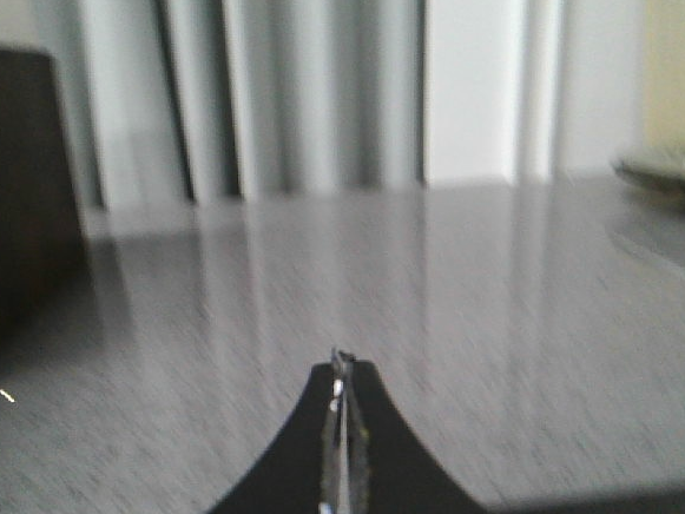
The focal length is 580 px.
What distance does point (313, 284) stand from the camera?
480mm

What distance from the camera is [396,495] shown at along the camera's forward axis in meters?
0.071

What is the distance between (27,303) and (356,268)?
10.27 inches

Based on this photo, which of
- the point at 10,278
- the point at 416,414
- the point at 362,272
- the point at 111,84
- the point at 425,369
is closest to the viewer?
the point at 416,414

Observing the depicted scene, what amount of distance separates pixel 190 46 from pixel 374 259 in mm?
415

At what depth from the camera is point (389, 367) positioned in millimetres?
344

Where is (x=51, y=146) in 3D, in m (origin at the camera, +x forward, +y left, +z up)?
(0.496, 0.248, 0.094)

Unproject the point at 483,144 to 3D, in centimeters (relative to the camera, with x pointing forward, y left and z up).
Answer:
(82.5, -20.3, 16.1)

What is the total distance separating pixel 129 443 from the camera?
294mm

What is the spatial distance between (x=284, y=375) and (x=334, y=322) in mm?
73

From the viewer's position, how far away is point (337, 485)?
0.085 metres

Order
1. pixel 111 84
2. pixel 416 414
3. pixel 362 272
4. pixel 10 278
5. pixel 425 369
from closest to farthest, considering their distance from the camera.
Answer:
1. pixel 416 414
2. pixel 425 369
3. pixel 10 278
4. pixel 362 272
5. pixel 111 84

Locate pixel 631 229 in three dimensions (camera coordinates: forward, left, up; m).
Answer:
(0.557, -0.277, 0.027)

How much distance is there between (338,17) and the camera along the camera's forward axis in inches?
29.64

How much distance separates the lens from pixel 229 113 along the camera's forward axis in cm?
79.8

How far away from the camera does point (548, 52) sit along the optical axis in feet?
2.616

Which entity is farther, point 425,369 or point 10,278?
point 10,278

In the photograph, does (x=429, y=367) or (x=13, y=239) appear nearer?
(x=429, y=367)

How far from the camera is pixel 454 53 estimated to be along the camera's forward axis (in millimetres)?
786

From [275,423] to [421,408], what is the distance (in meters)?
0.076

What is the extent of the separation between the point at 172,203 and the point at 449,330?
0.551 m

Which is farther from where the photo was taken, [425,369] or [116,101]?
[116,101]

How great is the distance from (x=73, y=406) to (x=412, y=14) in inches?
25.11
